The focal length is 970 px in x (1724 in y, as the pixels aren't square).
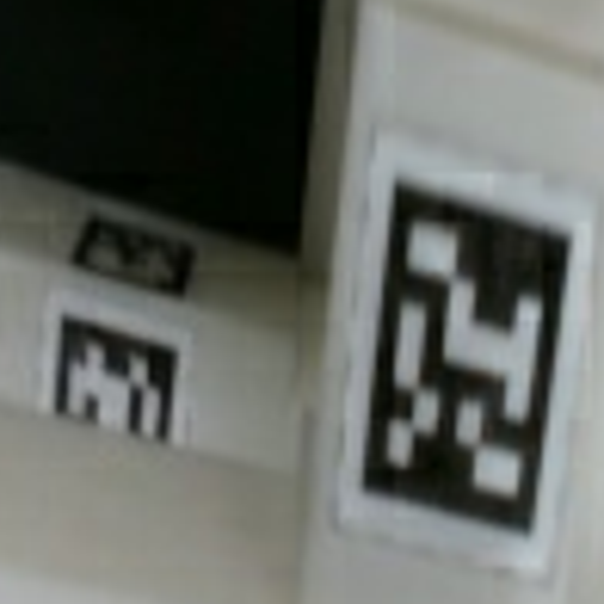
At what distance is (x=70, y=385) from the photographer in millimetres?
180

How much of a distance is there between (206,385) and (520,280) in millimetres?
87

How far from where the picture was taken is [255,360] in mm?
180

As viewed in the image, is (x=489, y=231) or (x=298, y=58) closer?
(x=489, y=231)

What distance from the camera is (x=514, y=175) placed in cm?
10.3

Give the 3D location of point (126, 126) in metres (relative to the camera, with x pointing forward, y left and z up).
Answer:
(0.201, 0.035, 0.020)

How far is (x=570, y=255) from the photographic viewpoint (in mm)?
104

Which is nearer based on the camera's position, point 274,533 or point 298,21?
point 274,533

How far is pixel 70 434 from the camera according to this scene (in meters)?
0.130

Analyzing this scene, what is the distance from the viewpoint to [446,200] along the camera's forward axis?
0.103 metres

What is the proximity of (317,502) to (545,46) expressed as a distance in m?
0.037

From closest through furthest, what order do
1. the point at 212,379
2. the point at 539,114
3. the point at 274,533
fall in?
the point at 539,114 → the point at 274,533 → the point at 212,379

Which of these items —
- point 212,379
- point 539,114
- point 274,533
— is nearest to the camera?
point 539,114

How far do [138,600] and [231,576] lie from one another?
0.037 ft

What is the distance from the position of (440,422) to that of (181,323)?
8.2 centimetres

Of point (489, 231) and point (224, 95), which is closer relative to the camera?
point (489, 231)

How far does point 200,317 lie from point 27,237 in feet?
0.106

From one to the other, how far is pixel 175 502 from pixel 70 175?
8.8 cm

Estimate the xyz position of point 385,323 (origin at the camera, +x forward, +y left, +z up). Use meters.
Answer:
(0.105, -0.009, -0.001)

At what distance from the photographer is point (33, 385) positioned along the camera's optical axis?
18.0 centimetres

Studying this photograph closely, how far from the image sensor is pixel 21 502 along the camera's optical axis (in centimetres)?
11.8

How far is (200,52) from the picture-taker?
0.653 feet

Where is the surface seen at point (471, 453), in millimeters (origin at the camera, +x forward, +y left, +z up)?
(107, -19, -9)
